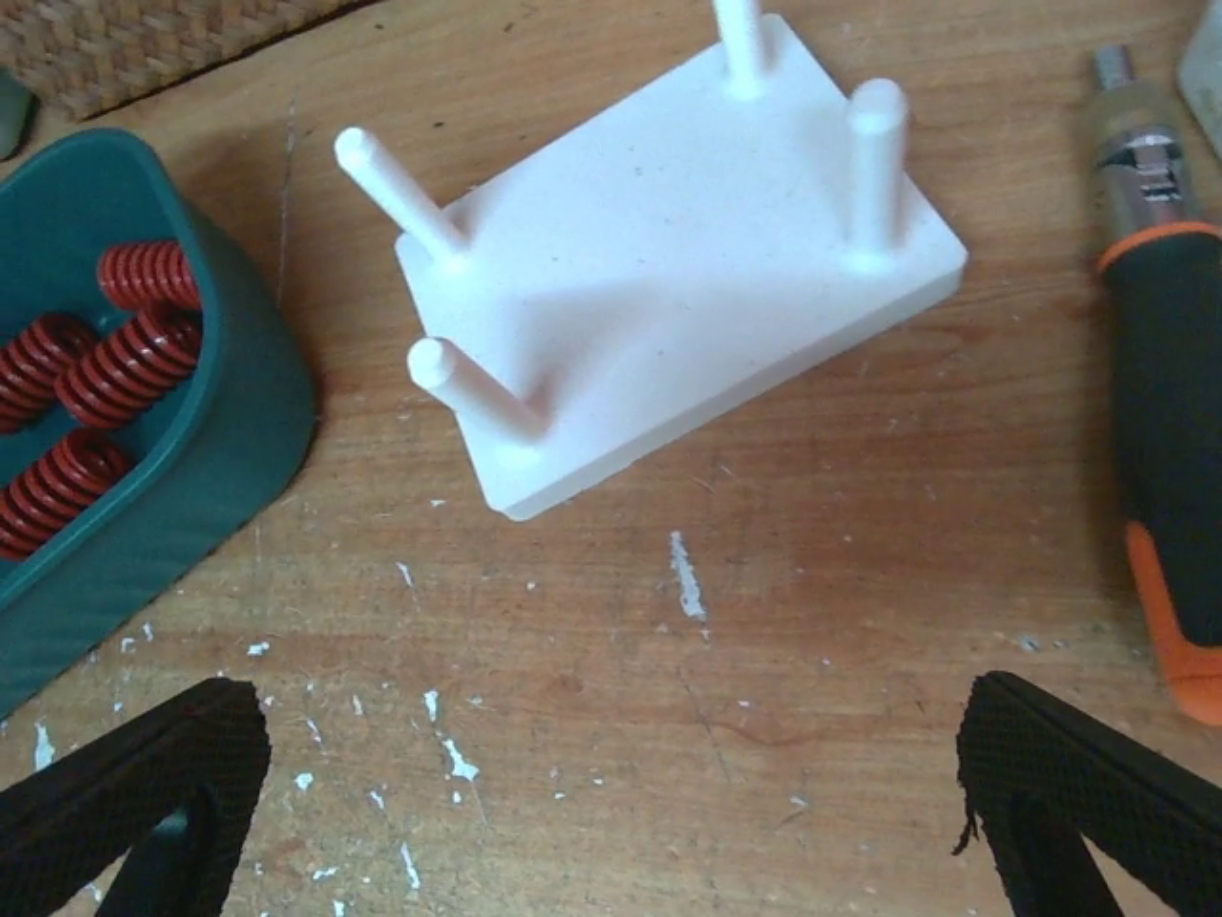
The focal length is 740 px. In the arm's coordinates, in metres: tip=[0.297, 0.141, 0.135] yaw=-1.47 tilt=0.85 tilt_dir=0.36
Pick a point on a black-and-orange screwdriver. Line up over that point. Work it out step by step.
Black-and-orange screwdriver: at (1165, 459)
Spot straight below the gripper: (744, 717)
Error right in the image: about 0.104 m
Error up in the image: about 0.055 m
Image right, in the arm's axes = (cos(yaw), sin(yaw)) = (cos(-1.47), sin(-1.47)) = (0.101, -0.995)
Image up, in the arm's axes = (-sin(yaw), cos(yaw)) = (0.995, 0.101)
Move = error right * image right + error up * image up = 0.104 * (0.101, -0.995) + 0.055 * (0.995, 0.101) = (0.065, -0.098) m
Goal = tip + move = (0.297, 0.141) + (0.065, -0.098) = (0.362, 0.043) m
Distance to move = sqrt(0.065^2 + (-0.098)^2) = 0.118 m
Already lined up (within 0.02 m)? 0.118 >= 0.02, so no
